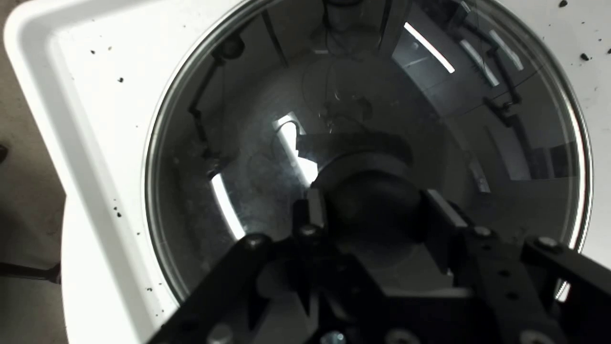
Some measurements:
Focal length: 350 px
Which is at less depth: the point at (36, 217) or the dark knob at (374, 203)?
A) the dark knob at (374, 203)
B) the point at (36, 217)

A

What is the depth value of the point at (72, 106)?
A) 42.9 cm
B) 30.4 cm

B

The point at (64, 141) further away than the point at (182, 155)?
A) Yes
B) No

A

